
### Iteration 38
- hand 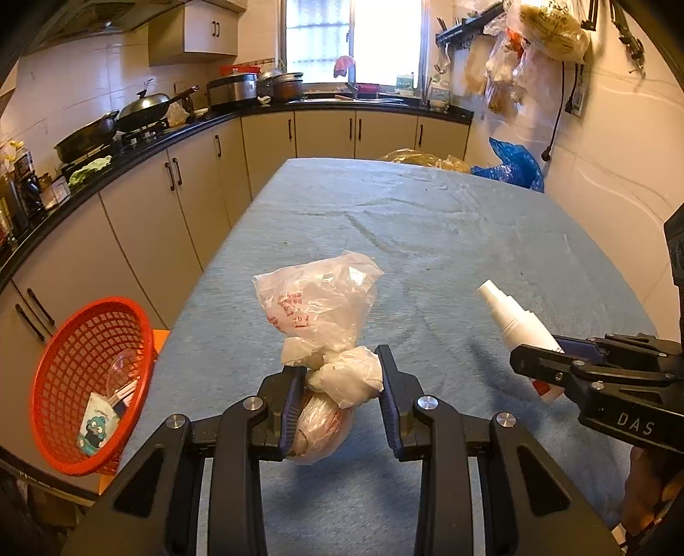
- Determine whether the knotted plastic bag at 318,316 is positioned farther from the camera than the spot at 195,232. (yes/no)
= no

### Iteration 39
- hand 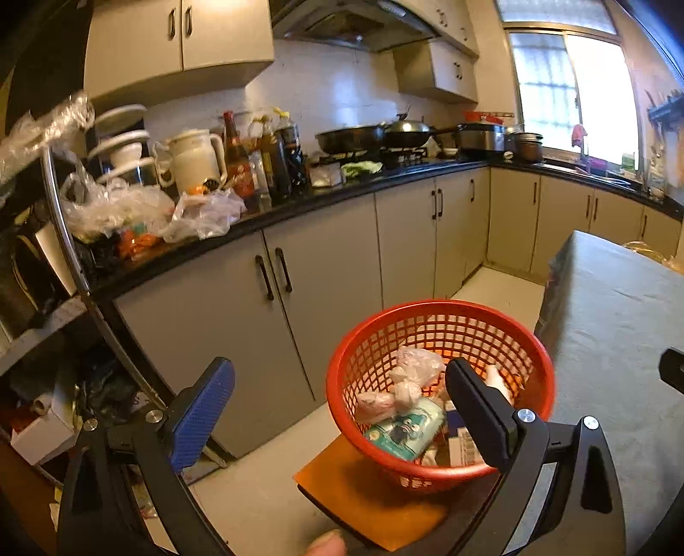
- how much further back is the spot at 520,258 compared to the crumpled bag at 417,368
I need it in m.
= 1.251
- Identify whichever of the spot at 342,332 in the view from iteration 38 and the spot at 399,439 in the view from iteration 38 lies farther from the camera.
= spot at 342,332 in the view from iteration 38
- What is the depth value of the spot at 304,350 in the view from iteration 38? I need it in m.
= 0.093
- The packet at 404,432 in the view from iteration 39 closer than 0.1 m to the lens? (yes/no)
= no
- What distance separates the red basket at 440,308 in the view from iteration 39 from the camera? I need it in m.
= 0.288
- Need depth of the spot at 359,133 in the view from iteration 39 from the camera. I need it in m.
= 0.896
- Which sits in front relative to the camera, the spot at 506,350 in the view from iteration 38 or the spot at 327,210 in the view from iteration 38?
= spot at 506,350 in the view from iteration 38
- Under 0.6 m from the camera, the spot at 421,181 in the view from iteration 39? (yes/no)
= no
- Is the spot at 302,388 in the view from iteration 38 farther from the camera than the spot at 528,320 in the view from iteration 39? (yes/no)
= no
